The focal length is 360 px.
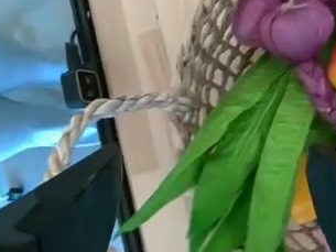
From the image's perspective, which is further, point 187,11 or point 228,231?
point 187,11

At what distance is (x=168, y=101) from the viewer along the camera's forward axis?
0.256 m

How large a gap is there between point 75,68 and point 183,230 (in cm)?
25.1

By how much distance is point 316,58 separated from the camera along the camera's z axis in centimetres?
25.2

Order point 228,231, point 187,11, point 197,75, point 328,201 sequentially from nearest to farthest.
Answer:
point 328,201 < point 228,231 < point 197,75 < point 187,11

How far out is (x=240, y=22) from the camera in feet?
0.839

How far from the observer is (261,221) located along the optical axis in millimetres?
232

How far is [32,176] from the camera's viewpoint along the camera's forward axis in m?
1.600

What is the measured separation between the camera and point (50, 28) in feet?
5.172

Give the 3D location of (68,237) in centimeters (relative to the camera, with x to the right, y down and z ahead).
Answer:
(-1.8, 2.0, 6.8)

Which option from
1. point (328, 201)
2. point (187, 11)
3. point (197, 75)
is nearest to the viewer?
point (328, 201)

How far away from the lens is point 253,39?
254 millimetres

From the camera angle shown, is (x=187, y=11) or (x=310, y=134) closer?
(x=310, y=134)

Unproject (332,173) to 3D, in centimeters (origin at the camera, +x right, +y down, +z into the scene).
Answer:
(4.2, 1.2, 9.1)

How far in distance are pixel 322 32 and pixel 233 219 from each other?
0.454 feet

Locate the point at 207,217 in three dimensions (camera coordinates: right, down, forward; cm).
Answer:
(2.6, 5.8, 23.4)

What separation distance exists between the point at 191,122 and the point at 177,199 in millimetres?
213

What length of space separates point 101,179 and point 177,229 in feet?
1.330

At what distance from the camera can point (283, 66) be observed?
11.04 inches

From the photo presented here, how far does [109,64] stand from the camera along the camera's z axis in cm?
49.0

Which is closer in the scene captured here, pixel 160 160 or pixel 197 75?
pixel 197 75

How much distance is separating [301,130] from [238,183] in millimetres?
59

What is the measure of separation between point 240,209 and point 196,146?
0.052 m
